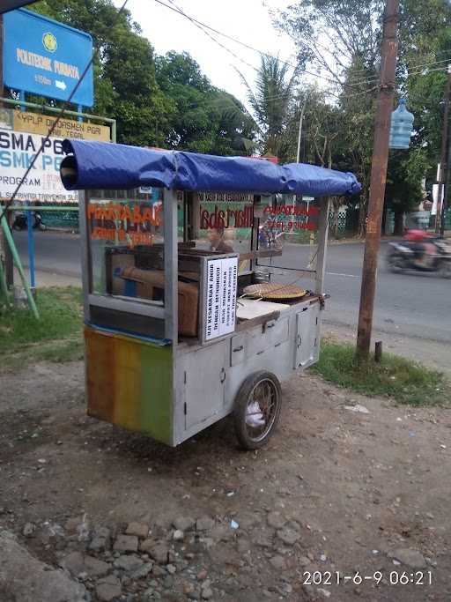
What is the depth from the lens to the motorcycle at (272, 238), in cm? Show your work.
Edges: (258, 234), (283, 234)
True size across the view ≈ 25.0 cm
Apparent size = 283 − 258 = 25 px
Focal length ≈ 520 px
Depth = focal length × true size / apparent size = 520 × 25.0 / 25 = 520.0 cm
